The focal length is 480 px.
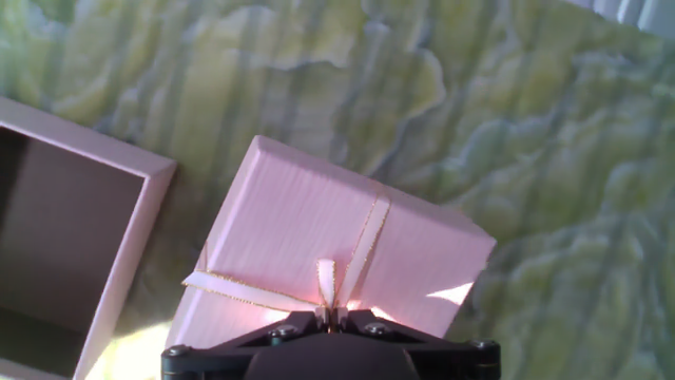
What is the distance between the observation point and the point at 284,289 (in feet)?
0.564

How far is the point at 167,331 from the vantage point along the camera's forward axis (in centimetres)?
35.7

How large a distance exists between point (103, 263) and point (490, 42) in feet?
1.060

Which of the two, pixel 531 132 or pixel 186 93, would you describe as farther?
pixel 531 132

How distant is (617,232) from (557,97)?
0.405 ft

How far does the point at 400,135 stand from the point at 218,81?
0.446 ft

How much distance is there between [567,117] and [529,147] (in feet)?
0.121

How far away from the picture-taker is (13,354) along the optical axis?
11.63 inches

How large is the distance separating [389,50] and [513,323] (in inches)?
9.41

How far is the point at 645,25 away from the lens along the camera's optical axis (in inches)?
14.39

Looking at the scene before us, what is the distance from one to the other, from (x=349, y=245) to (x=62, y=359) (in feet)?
0.816

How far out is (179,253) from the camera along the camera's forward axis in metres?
0.349

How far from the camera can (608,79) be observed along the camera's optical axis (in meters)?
0.368

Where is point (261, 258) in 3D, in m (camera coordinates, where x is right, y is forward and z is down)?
(-0.028, 0.168, 0.026)

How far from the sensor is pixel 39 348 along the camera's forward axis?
31.2 cm

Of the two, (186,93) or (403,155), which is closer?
(186,93)

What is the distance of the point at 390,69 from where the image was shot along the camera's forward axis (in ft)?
1.136

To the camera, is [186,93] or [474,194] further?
[474,194]

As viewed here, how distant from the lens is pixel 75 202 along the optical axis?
0.334 metres

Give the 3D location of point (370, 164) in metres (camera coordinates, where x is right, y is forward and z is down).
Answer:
(0.023, 0.356, -0.016)

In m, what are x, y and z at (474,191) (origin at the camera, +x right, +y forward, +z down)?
(0.103, 0.369, 0.004)
